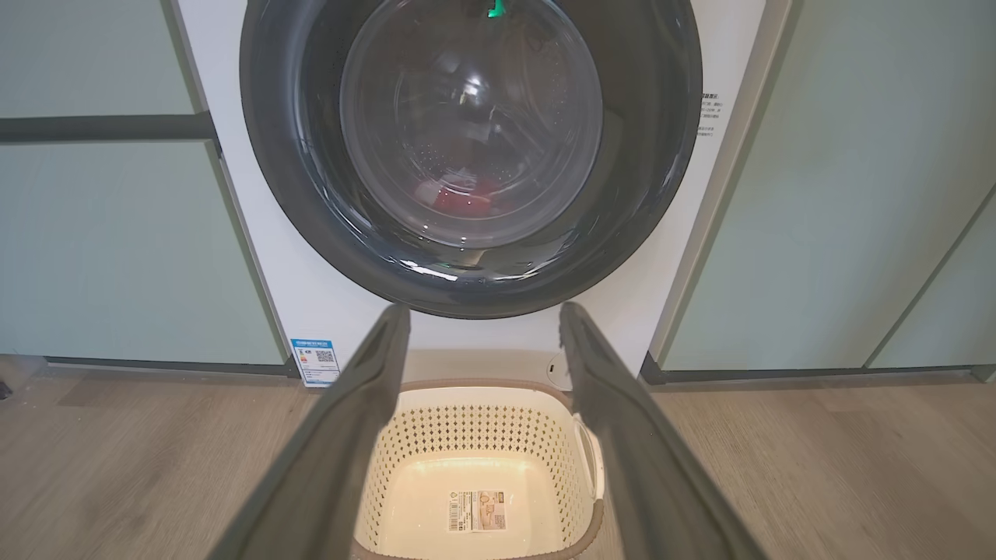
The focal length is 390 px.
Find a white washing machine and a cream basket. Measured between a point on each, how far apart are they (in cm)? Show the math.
White washing machine: pixel (457, 134), depth ~ 46.2 cm
Cream basket: pixel (475, 438), depth ~ 60.0 cm
Difference across the image ~ 42.9 cm
Depth difference = 60.0 - 46.2 = 13.8 cm
Total distance = sqrt(difference across the image**2 + depth difference**2) = sqrt(42.9**2 + 13.8**2) = 45.1 cm
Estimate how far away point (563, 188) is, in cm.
48.5
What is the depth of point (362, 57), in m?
0.41
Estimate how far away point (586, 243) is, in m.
0.49
